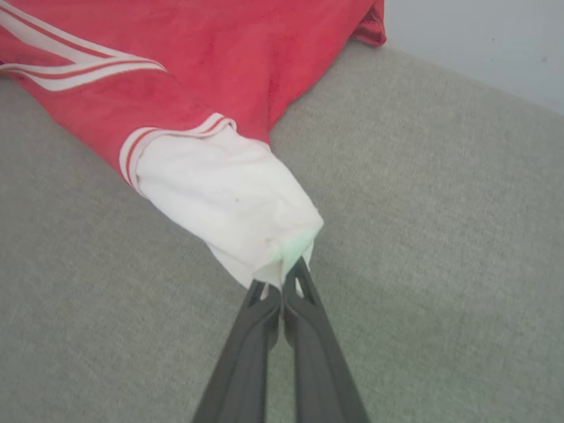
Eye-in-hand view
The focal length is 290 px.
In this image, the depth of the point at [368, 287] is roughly 177 millimetres.
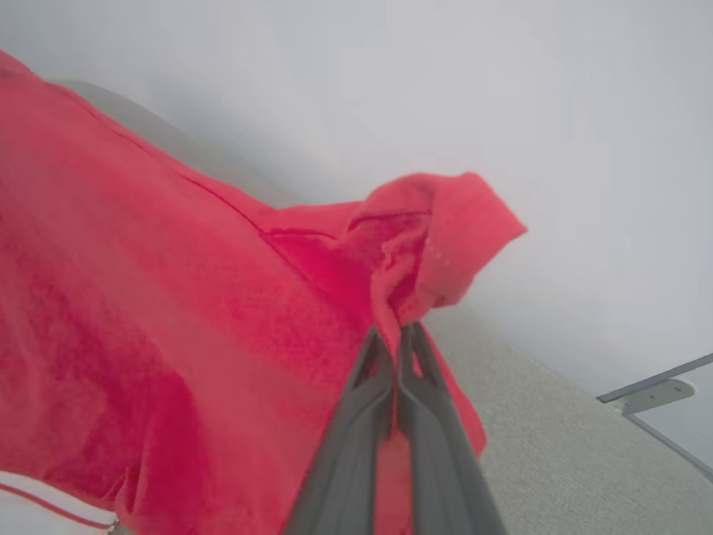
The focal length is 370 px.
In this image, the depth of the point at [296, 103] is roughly 487 millimetres.
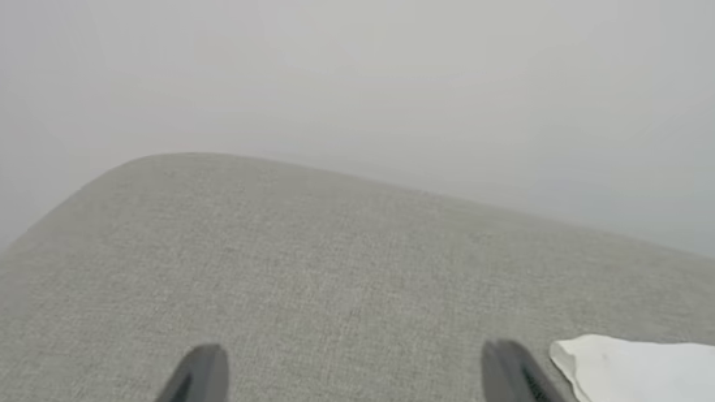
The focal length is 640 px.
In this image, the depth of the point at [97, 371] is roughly 282 millimetres.
